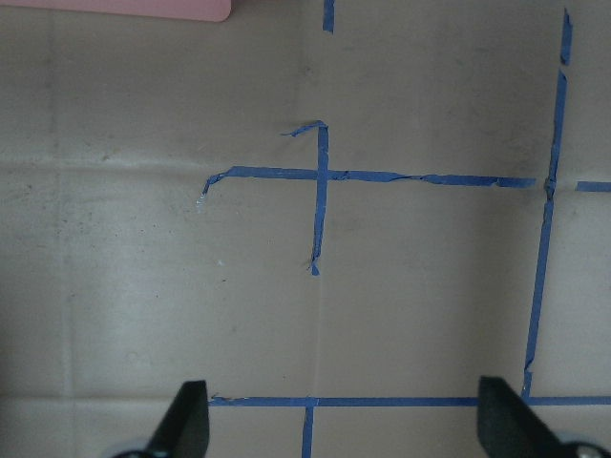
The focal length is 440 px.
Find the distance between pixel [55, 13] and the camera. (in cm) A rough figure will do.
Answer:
~40 cm
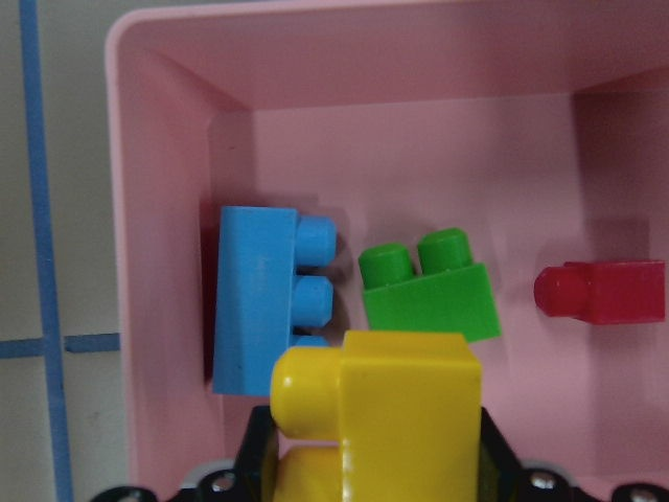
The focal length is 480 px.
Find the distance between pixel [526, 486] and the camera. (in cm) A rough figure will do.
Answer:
~11 cm
